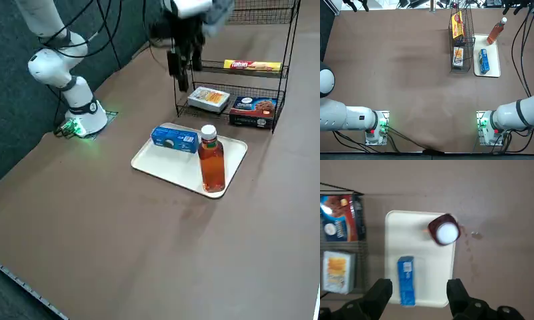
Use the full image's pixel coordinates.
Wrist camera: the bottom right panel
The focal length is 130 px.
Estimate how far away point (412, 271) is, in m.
0.460
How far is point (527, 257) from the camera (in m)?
0.496
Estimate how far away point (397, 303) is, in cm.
54.6
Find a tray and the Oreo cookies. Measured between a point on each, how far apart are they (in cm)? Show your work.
Tray: pixel (420, 240), depth: about 49.6 cm
Oreo cookies: pixel (406, 280), depth: about 46.5 cm
Offset across the image: about 15.3 cm
Depth offset = 49.6 - 46.5 = 3.1 cm
Total distance = sqrt(offset across the image^2 + depth offset^2) = sqrt(15.3^2 + 3.1^2) = 15.6 cm
